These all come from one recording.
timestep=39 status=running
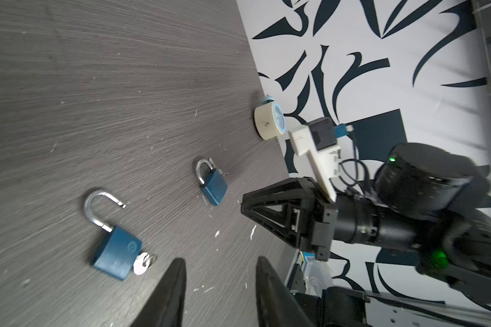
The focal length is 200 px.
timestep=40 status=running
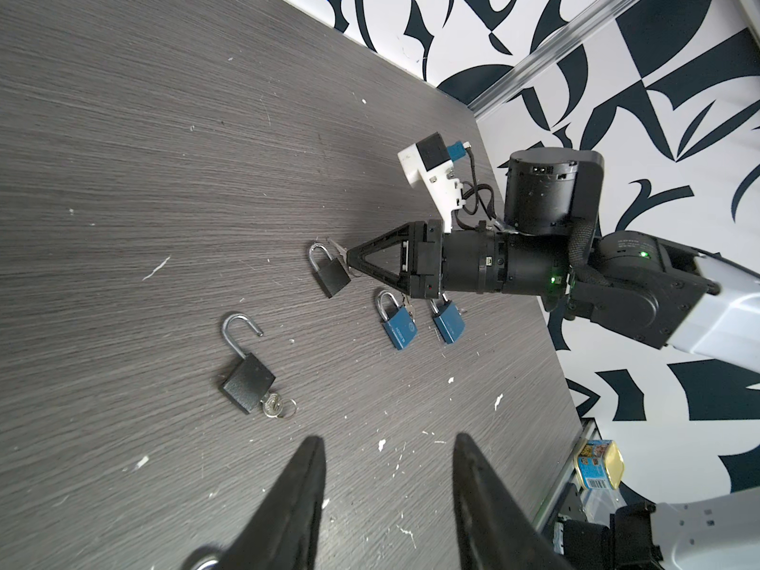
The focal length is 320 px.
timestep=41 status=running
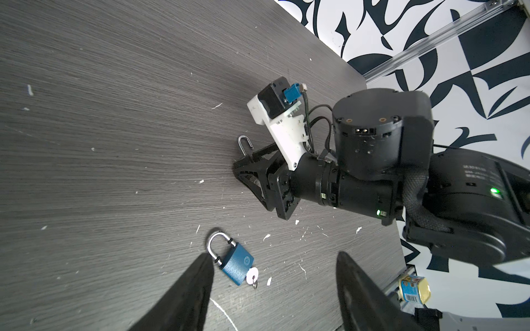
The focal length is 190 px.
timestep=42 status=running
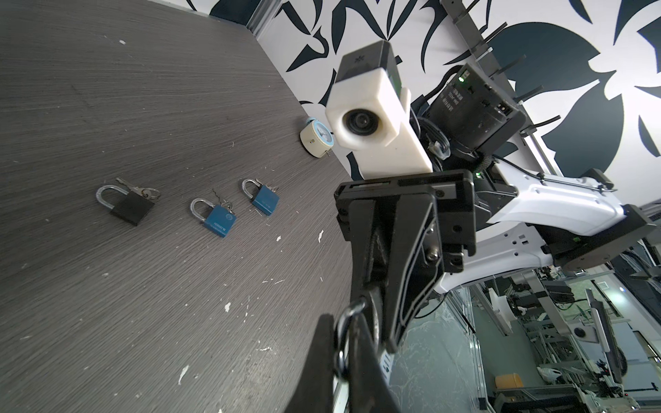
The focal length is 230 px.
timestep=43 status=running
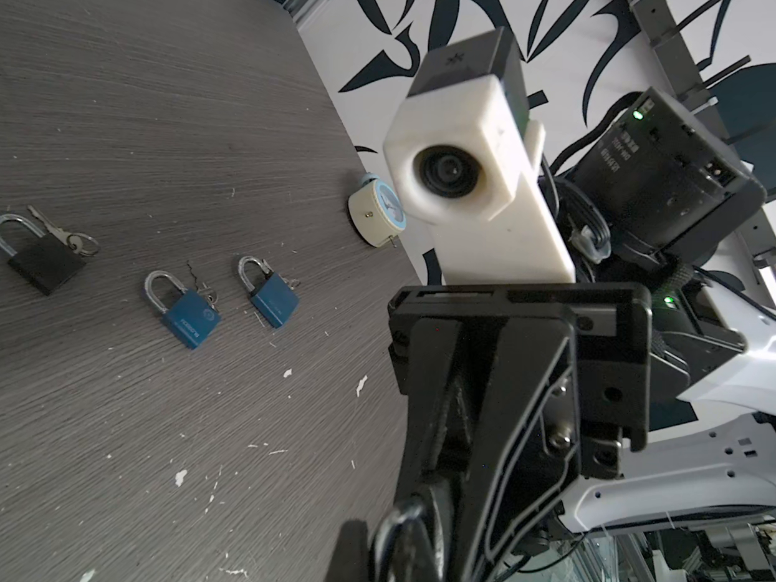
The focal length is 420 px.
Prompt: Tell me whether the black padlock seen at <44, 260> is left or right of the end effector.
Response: left

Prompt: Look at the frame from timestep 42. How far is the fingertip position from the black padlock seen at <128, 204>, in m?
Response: 0.306

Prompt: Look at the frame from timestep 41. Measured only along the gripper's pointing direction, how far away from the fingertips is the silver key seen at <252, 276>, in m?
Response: 0.107

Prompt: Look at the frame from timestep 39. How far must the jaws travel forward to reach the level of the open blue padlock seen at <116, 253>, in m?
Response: 0.070

